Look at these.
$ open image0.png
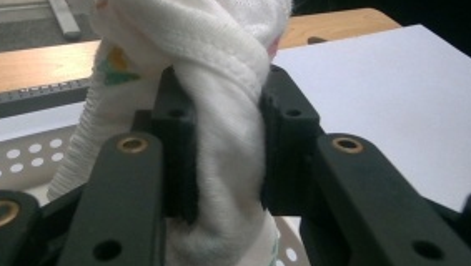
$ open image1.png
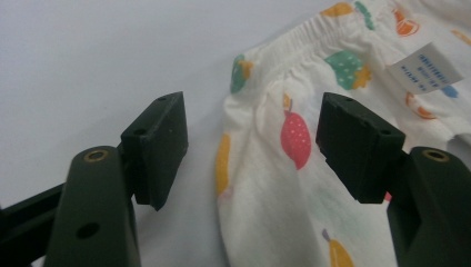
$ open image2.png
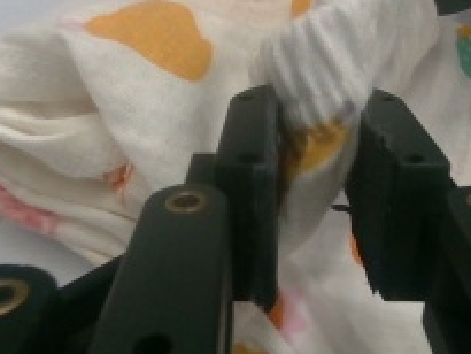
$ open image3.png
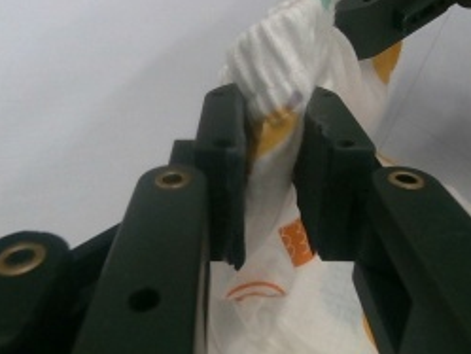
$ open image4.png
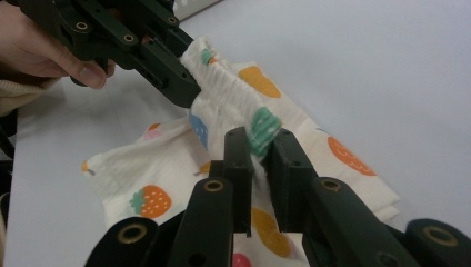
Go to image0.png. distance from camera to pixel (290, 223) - 21 cm
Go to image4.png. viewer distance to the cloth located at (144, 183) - 18 cm
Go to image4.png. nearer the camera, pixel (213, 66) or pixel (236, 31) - pixel (213, 66)
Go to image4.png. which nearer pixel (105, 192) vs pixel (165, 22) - pixel (165, 22)
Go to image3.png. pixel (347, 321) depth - 18 cm
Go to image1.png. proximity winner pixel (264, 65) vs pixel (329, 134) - pixel (329, 134)
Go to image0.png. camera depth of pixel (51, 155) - 26 cm
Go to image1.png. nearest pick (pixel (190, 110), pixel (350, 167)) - pixel (350, 167)
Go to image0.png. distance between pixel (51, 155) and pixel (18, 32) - 136 cm
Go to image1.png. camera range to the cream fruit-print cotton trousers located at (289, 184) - 10 cm
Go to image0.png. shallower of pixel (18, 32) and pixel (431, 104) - pixel (431, 104)
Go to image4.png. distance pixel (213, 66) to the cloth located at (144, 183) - 12 cm
